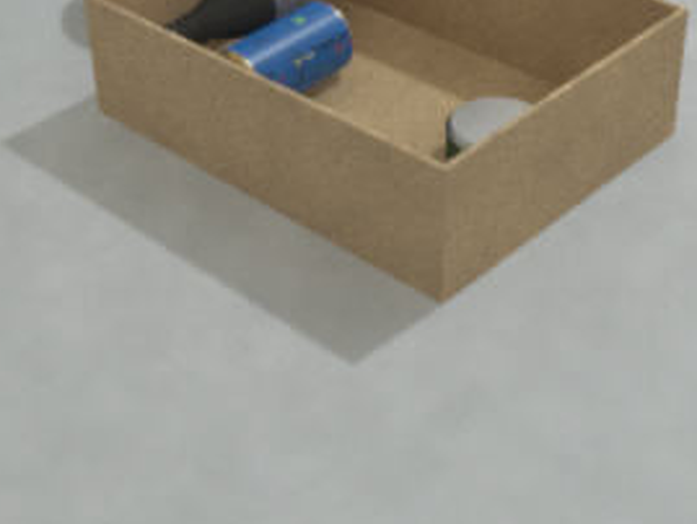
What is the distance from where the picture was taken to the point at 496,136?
3.458 ft

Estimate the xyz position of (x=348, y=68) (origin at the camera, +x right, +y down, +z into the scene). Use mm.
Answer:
(0, -178, 1356)

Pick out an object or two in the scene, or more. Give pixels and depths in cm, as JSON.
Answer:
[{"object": "can", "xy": [296, 47], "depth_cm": 127.7}]

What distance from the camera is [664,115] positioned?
1239mm

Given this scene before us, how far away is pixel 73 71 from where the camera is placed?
1370 millimetres

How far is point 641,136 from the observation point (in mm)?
1223

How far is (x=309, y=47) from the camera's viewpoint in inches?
50.58

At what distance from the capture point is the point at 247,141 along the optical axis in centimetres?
117.1

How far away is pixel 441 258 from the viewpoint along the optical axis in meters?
1.071

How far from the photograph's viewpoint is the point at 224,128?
1186 mm
